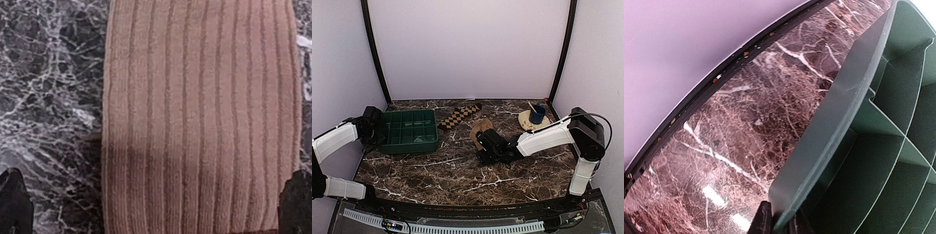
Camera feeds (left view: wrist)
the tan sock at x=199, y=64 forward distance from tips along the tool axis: 5.6 centimeters
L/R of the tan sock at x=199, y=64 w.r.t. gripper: right
